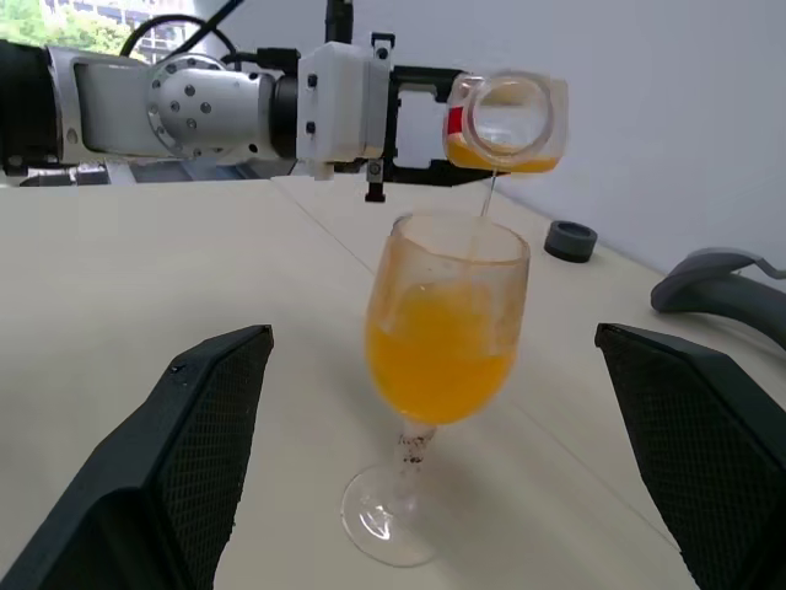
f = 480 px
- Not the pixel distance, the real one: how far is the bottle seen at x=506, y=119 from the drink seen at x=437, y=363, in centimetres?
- 11.4 cm.
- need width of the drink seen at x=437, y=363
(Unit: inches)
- 2.3 in.
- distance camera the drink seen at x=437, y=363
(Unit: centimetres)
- 19.8 cm.
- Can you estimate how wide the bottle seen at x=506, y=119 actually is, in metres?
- 0.056 m.
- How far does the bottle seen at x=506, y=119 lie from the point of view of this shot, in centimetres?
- 21.8 cm.
